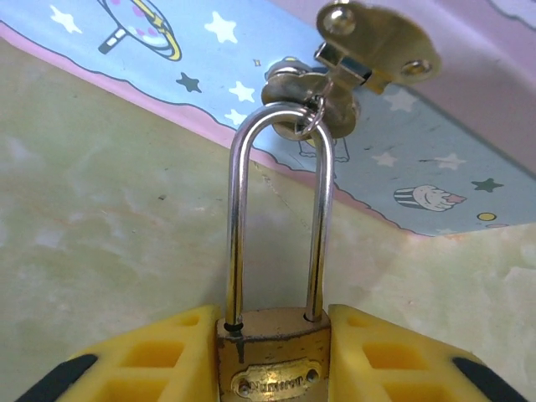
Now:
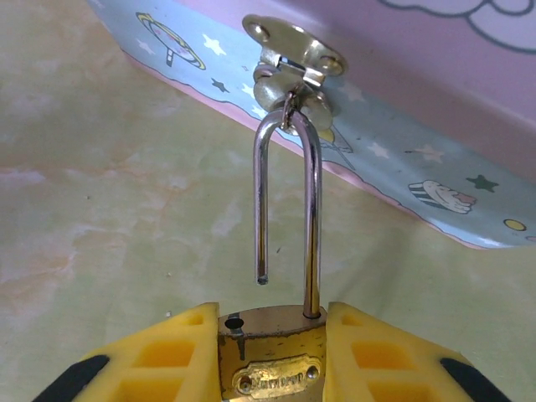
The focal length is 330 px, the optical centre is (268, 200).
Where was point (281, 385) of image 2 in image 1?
moved
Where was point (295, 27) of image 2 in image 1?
moved
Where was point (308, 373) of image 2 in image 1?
moved
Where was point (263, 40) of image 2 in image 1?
moved
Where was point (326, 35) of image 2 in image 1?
moved
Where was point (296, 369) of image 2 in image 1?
moved
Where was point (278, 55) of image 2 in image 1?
moved
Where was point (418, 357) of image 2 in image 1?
on the gripper
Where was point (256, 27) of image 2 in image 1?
moved
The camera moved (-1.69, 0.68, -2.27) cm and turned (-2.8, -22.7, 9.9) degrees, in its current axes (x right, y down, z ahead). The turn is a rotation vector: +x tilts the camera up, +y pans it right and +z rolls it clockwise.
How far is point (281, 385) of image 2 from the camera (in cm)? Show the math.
In image 1: it moved, so can't triangulate
Depth by eye ~ 7.6 cm
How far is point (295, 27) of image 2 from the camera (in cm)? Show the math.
In image 1: it moved, so can't triangulate
Depth by eye ~ 5.4 cm
